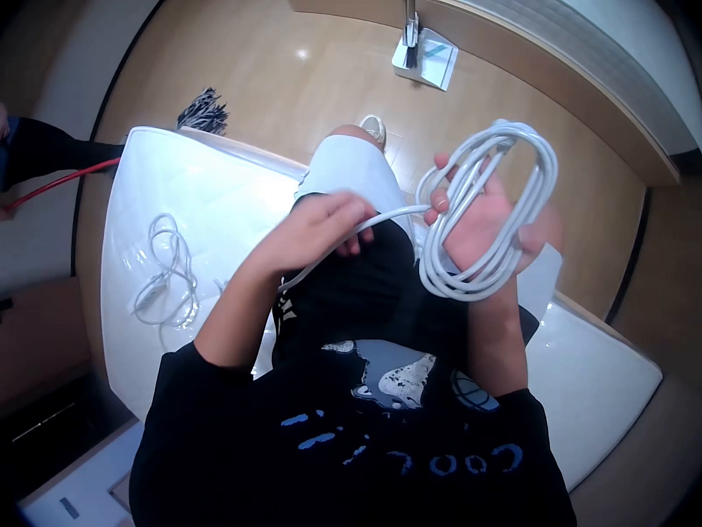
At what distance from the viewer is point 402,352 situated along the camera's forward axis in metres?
0.32

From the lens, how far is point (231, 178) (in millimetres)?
522

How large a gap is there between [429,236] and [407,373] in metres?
0.17

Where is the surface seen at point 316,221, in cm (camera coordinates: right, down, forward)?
(-3.4, -4.3, 27.0)

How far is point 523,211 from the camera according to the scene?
22.2cm

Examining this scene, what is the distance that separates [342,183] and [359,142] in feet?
0.28

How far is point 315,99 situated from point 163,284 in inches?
34.04

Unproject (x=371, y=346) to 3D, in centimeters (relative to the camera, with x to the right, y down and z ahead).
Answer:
(2.5, 10.1, 31.6)

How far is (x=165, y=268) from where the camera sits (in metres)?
0.56

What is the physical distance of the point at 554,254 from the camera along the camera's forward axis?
14.04 inches

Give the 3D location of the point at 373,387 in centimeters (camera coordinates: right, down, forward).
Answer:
(2.6, 14.4, 29.0)

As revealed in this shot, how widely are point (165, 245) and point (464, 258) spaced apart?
66.0 centimetres

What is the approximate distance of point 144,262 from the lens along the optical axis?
1.929 ft

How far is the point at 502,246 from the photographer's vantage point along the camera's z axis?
24.3 centimetres

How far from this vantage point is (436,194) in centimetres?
23.9

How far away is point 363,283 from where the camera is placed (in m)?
0.39
